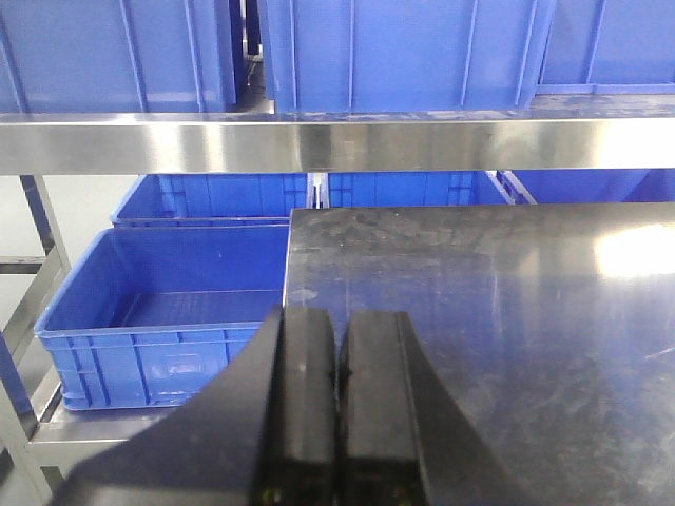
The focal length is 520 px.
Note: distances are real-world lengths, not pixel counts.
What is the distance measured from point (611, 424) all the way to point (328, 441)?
33.5cm

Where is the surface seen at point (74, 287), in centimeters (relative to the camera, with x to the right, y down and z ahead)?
(-44.1, 9.9, 92.0)

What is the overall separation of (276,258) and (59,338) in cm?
46.4

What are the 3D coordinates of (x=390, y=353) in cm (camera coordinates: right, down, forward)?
(1.2, 2.3, 9.7)

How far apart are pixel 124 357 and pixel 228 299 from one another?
346 mm

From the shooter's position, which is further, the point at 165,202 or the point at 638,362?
the point at 165,202

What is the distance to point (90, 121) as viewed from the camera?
55.1cm

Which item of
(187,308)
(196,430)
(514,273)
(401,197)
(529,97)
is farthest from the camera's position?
(401,197)

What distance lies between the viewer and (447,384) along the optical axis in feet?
1.224

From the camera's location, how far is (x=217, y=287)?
1170mm

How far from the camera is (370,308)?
44.7 centimetres

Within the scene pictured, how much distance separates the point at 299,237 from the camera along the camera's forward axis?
546 mm

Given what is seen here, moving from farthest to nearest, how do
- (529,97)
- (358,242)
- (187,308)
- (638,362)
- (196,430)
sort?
1. (187,308)
2. (529,97)
3. (358,242)
4. (638,362)
5. (196,430)

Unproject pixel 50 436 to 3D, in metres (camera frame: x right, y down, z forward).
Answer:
(-0.438, 0.329, 0.836)

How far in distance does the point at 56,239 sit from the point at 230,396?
1.640m

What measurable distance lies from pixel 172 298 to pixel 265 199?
0.415 metres

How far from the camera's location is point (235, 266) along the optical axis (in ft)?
3.748

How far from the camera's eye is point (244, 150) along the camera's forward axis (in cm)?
56.6

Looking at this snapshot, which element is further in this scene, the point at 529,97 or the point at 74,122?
the point at 529,97

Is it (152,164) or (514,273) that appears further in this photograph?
(152,164)

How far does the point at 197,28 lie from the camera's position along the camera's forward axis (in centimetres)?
55.0

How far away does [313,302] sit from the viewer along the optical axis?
45.1 cm
